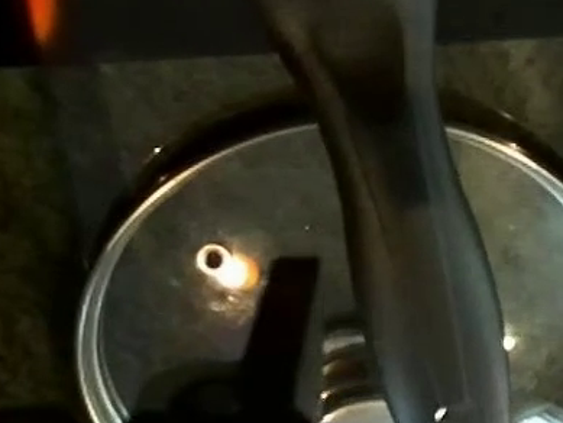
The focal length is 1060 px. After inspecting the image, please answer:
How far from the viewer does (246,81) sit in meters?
0.329

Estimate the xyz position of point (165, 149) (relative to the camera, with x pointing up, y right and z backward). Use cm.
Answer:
(2.0, -3.6, -34.2)

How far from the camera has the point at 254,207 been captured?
345mm

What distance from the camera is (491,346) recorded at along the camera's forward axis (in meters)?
0.242

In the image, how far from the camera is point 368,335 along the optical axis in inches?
9.56

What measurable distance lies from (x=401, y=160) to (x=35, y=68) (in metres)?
0.148

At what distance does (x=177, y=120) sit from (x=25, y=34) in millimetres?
51

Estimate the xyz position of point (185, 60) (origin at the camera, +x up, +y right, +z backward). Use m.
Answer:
(0.046, -0.028, -0.324)

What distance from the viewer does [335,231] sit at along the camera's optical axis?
0.349 metres

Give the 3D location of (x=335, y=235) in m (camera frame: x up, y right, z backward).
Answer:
(-0.008, 0.018, -0.350)

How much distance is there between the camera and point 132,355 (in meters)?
0.382

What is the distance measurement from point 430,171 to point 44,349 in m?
0.207

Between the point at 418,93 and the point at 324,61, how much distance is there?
0.021 meters

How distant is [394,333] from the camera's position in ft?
0.785

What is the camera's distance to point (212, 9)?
311mm

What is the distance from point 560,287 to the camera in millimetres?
371

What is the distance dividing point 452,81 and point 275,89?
0.056 meters

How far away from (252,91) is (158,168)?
41 millimetres
